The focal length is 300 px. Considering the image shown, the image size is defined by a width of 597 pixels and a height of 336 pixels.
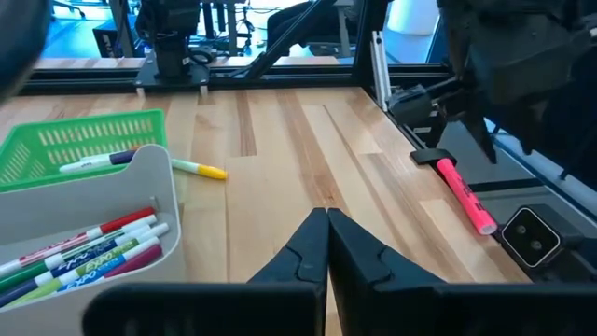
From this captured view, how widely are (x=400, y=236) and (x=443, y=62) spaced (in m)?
0.548

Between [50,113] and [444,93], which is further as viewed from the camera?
[50,113]

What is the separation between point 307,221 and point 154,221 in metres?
0.254

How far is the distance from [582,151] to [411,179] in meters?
2.036

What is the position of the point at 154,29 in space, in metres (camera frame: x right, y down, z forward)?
(-0.237, -0.229, 0.485)

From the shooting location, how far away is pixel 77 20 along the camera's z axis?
3523 millimetres

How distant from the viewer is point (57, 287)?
0.238m

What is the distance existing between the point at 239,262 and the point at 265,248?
28 millimetres

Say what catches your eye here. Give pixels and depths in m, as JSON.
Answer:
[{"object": "pink marker", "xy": [462, 195], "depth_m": 0.361}]

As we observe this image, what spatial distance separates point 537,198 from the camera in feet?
5.530

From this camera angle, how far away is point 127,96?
20.83 inches

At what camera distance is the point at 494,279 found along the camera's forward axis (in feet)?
0.920

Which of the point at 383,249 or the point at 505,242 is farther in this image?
the point at 505,242

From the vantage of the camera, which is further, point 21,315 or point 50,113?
point 50,113

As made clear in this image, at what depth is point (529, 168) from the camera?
1.916 metres

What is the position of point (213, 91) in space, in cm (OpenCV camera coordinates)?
(-16.4, -15.0, 56.6)

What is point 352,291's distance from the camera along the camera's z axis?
74 millimetres

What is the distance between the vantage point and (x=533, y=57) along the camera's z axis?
195 mm
